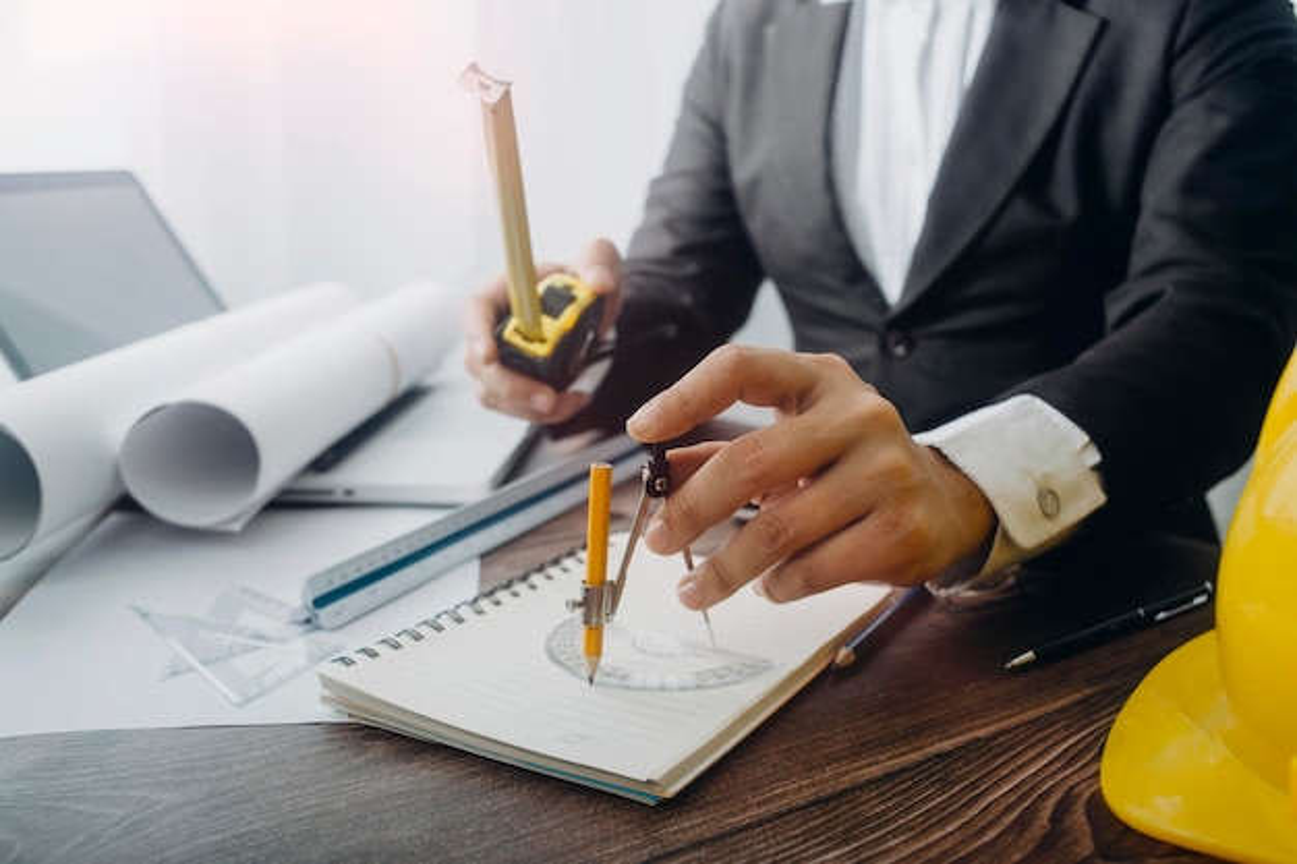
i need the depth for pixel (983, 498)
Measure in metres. 0.729 metres.
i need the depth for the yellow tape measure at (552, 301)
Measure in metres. 0.901 metres.
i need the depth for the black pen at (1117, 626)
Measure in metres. 0.710 metres.
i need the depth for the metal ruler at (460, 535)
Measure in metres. 0.802 metres.
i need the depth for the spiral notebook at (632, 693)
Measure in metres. 0.651 metres.
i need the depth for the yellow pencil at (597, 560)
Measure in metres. 0.645 metres.
